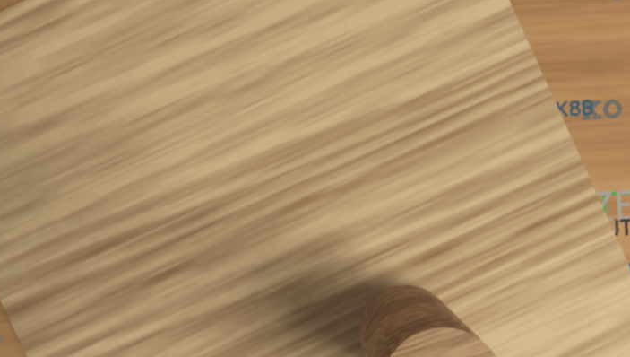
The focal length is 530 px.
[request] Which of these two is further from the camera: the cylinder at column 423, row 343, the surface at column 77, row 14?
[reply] The surface at column 77, row 14, by depth.
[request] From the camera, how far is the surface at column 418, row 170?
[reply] Depth: 243 millimeters.
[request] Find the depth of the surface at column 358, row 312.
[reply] I'd say 244 millimeters.
